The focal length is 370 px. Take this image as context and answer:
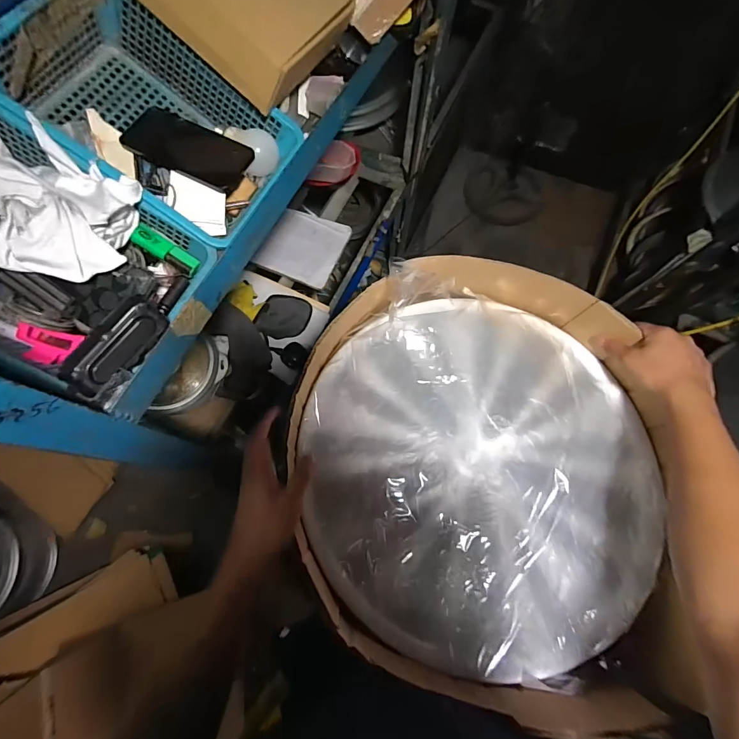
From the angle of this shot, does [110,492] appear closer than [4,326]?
No

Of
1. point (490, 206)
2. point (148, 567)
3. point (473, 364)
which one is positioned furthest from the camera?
point (490, 206)

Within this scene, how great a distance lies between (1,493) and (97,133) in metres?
1.930

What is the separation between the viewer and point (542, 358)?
0.607 meters

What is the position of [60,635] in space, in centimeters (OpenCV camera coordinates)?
(-103.0, 88.0, 122.5)

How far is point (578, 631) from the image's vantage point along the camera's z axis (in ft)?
1.662

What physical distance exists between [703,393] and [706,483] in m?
0.114

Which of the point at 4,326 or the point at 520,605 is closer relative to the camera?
the point at 4,326

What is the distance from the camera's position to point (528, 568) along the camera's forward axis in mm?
518

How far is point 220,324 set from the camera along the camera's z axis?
2.903ft

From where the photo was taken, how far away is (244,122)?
19.98 inches

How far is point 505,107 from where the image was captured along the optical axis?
2.065m

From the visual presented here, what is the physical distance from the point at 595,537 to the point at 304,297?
2.698 feet

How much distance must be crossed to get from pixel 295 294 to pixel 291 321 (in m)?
0.078

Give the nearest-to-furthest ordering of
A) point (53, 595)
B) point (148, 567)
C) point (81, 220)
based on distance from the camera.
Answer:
1. point (81, 220)
2. point (148, 567)
3. point (53, 595)

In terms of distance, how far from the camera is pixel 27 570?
54.09 inches

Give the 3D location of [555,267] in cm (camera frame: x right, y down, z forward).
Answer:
(95.3, -53.3, 197.4)

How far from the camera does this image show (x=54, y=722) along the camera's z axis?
2.863 ft

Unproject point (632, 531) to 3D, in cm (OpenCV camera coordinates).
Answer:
(36.2, 22.3, 55.4)

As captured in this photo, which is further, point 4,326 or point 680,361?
point 680,361

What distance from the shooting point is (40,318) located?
35.4 cm

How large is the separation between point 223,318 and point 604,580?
859mm

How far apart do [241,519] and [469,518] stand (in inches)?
12.03
